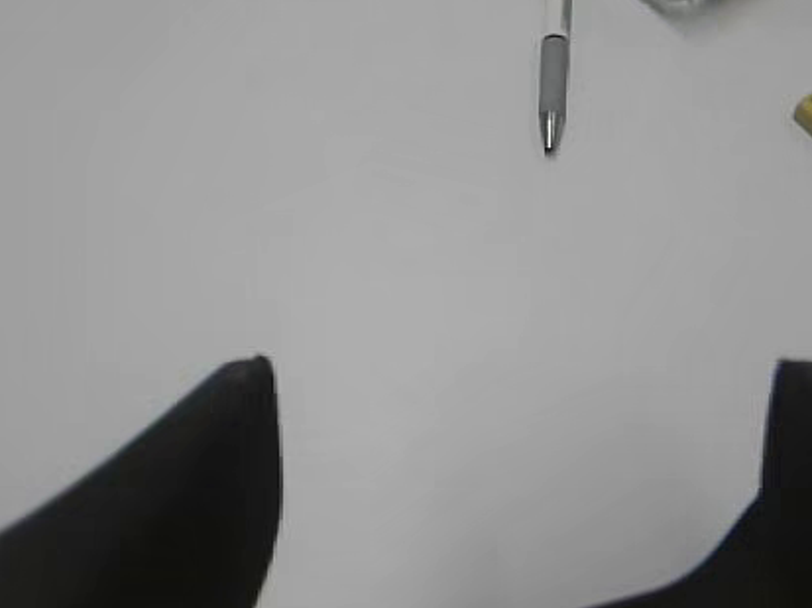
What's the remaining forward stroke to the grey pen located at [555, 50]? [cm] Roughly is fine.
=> 30 cm
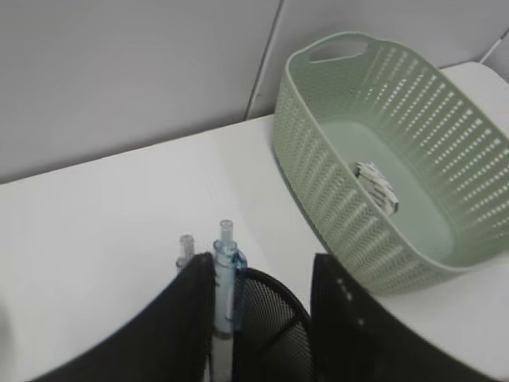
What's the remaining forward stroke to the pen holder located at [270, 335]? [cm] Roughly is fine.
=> 5 cm
